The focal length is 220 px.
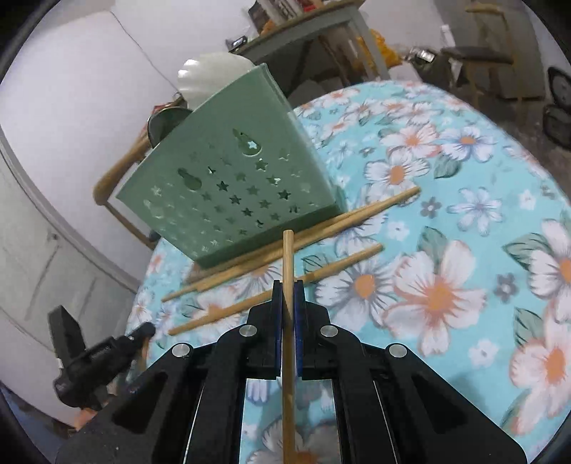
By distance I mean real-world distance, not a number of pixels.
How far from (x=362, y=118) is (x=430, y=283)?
0.742ft

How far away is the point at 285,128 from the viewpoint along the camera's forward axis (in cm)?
11.7

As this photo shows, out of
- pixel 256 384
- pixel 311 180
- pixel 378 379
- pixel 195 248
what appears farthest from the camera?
pixel 195 248

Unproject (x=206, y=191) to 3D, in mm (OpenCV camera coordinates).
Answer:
(-62, -32, 149)

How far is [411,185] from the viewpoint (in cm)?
14.0

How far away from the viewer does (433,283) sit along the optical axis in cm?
9.7

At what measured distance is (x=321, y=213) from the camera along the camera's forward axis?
16.4 centimetres

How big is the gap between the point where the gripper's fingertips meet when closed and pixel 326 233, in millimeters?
50

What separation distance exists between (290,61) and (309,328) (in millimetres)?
1634

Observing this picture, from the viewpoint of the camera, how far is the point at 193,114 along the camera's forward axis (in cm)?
10.6

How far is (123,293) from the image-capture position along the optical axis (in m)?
1.303

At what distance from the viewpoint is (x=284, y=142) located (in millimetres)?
124

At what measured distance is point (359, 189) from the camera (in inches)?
6.67

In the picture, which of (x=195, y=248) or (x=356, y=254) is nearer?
(x=356, y=254)

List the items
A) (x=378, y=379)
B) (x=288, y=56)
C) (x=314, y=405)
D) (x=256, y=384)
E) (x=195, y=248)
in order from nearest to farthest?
1. (x=378, y=379)
2. (x=314, y=405)
3. (x=256, y=384)
4. (x=195, y=248)
5. (x=288, y=56)

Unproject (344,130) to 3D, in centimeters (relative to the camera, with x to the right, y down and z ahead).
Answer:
(6.4, -12.8, 24.1)

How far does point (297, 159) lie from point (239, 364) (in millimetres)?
117

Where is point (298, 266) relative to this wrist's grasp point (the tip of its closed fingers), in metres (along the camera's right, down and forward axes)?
(0.003, -0.015, 0.021)

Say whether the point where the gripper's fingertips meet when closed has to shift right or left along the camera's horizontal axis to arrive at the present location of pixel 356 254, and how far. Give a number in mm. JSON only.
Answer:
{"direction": "right", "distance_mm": 39}

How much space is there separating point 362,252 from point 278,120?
0.093 meters

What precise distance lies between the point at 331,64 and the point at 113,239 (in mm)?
1898

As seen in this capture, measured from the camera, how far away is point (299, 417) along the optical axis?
0.275 ft

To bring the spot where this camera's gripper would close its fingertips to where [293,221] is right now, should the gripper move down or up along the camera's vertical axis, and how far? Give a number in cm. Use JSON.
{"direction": "up", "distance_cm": 4.7}

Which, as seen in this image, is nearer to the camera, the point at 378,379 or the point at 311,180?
the point at 378,379

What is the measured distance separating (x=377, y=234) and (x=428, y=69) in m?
1.603

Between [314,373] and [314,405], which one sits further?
[314,405]

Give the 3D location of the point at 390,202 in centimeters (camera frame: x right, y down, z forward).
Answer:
(6.9, -2.3, 14.1)
